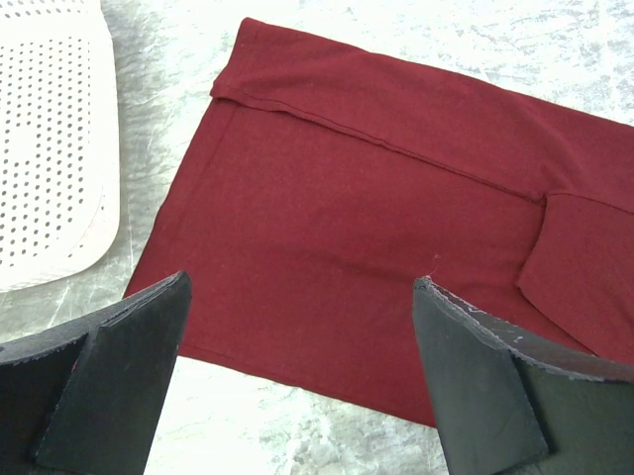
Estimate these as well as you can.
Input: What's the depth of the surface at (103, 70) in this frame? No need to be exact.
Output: Roughly 40cm.
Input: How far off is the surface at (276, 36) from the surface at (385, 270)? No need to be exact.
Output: Best guess: 29cm.
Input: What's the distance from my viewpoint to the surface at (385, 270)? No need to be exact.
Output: Around 36cm.
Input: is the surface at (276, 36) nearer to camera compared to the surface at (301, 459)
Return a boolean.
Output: false
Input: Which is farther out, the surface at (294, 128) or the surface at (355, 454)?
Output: The surface at (294, 128) is further away.
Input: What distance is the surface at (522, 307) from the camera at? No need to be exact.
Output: I'd say 34cm.
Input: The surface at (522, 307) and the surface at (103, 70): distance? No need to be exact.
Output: Straight line: 47cm.
